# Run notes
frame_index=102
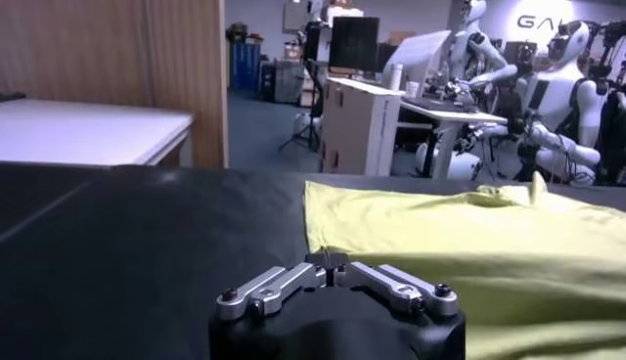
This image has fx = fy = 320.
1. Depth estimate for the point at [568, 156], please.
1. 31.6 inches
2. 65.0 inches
2
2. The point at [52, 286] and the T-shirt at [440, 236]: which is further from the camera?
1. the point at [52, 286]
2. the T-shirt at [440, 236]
2
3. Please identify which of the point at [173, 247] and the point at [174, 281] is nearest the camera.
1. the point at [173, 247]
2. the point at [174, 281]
2
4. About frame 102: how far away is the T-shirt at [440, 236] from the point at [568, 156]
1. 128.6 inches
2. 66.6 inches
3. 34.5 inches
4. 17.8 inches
2
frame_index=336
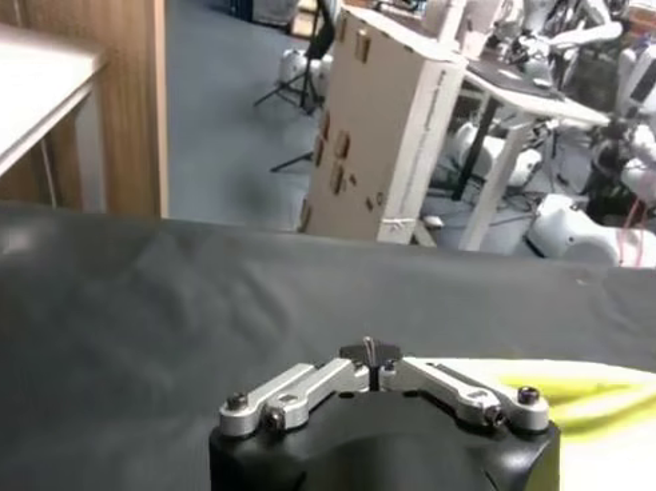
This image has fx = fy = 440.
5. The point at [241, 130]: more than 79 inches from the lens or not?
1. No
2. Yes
2
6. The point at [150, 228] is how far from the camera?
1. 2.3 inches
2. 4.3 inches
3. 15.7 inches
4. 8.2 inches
3
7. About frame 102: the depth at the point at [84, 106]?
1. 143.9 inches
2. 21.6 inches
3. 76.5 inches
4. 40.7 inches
4
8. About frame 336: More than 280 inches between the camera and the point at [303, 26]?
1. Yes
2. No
2
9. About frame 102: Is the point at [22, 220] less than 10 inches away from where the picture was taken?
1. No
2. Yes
1
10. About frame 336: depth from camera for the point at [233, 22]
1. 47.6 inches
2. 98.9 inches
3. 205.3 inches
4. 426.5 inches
3
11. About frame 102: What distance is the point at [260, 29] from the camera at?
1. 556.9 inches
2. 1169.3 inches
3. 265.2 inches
3
